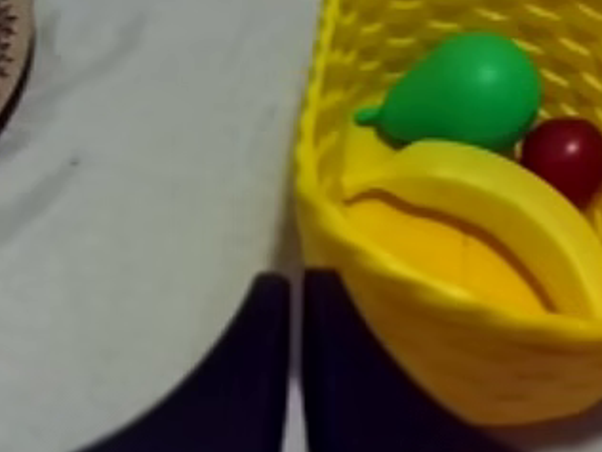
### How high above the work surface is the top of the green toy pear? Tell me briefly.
Its top is 2.4in up.

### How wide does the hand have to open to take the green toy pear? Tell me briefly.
My estimate is 2.0in.

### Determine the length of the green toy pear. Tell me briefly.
About 2.8in, I think.

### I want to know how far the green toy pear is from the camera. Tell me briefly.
About 13.5in.

